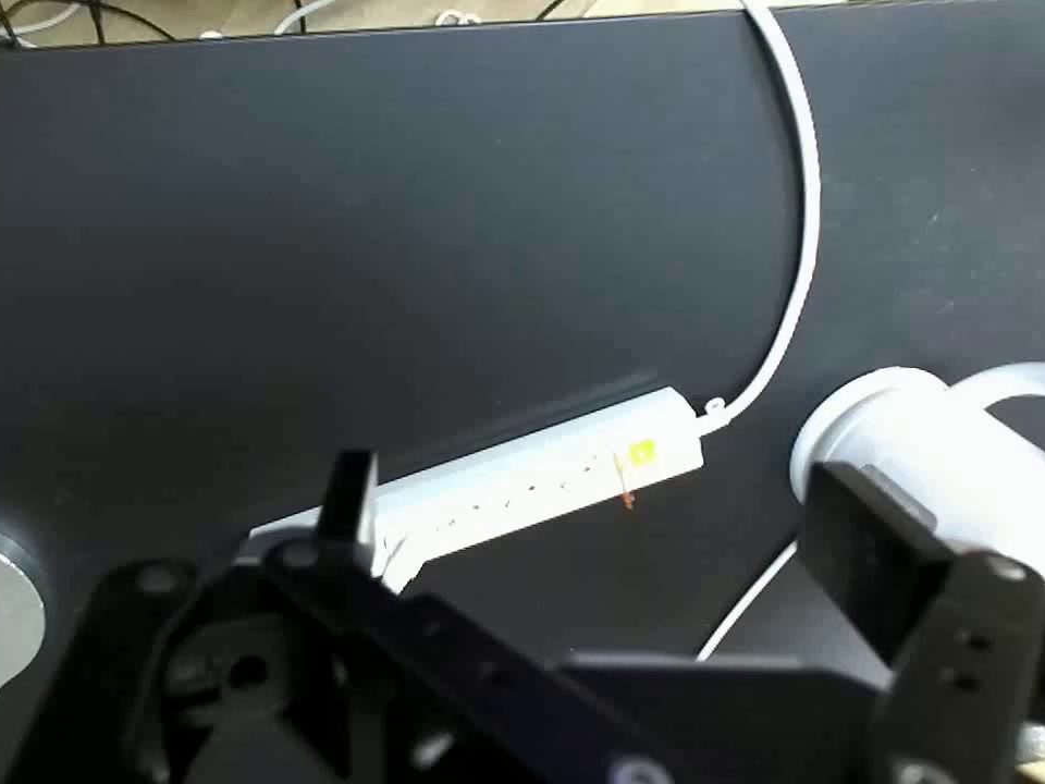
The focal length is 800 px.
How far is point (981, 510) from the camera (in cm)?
48.1
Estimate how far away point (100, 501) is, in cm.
54.8
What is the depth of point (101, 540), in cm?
56.1
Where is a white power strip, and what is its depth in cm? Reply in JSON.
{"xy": [626, 448], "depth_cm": 55.2}
